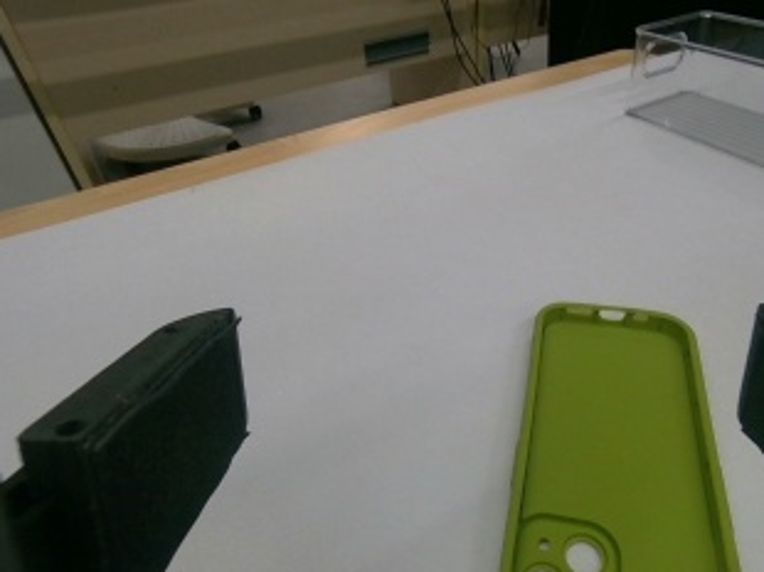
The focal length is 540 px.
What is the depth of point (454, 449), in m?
0.224
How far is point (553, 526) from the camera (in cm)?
19.7
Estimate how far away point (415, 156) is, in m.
0.445
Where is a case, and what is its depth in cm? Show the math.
Pixel: (617, 449)
Edges: (518, 447), (715, 447)
Apparent span = 715 - 518 = 197 px
Physical span: about 7.9 cm
Depth = focal length * physical span / apparent span = 540 * 7.9 / 197 = 21.7 cm
